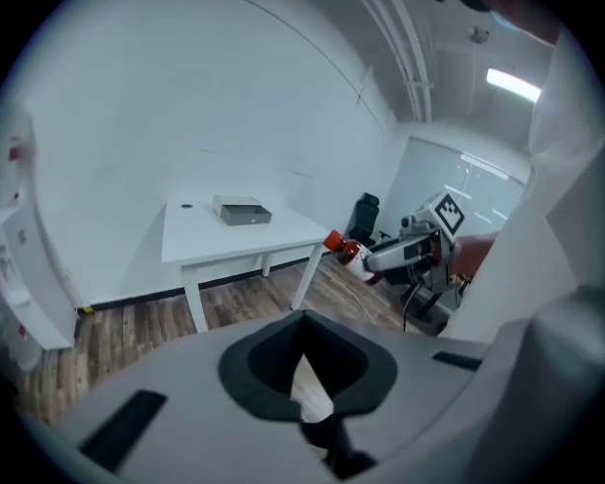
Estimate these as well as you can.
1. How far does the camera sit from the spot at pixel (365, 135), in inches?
55.6 inches.
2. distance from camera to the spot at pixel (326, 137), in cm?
111.1 centimeters.
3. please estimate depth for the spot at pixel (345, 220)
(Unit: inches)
80.1 inches.
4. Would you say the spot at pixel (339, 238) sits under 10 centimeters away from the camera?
No.
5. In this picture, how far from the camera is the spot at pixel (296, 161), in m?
1.059 meters.
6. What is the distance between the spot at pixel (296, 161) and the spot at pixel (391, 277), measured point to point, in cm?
109.6 centimeters.
